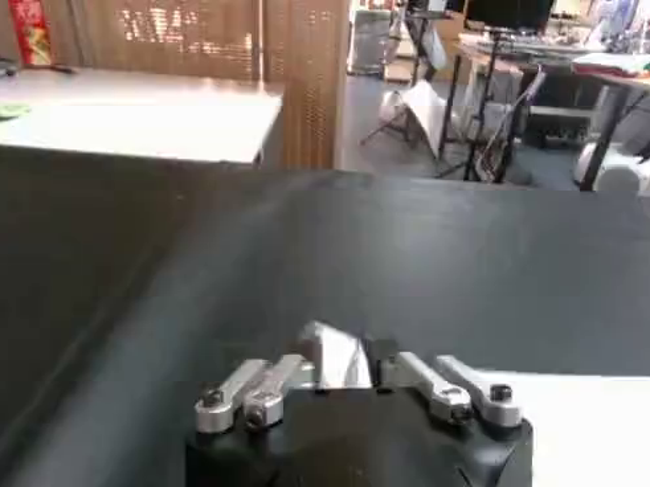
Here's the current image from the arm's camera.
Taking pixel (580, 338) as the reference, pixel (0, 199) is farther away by 0.126 m.
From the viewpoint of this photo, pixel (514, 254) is 0.404 m away.
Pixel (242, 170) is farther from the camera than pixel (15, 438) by 0.330 m.
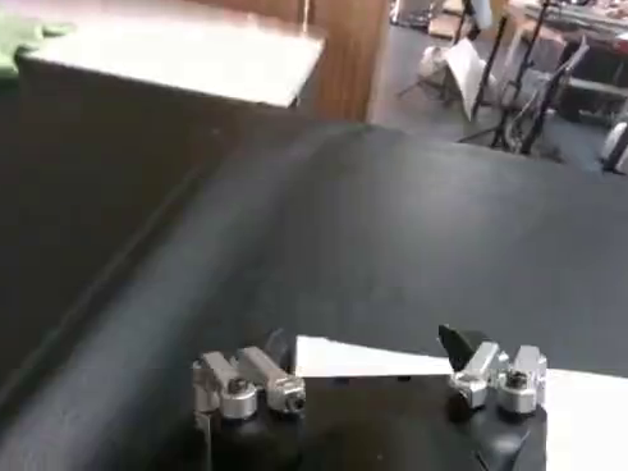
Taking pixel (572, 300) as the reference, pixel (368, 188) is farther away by 0.099 m.
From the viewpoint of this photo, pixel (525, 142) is 2.313 m away.
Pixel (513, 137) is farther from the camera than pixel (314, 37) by 1.553 m.
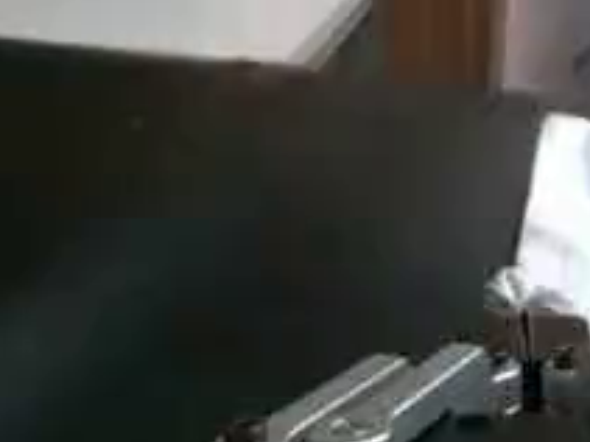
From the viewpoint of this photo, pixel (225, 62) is 0.605 m away.
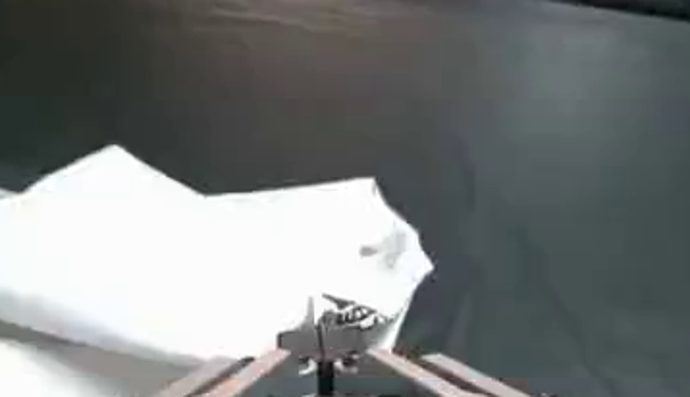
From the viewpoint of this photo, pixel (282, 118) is 0.399 m away.
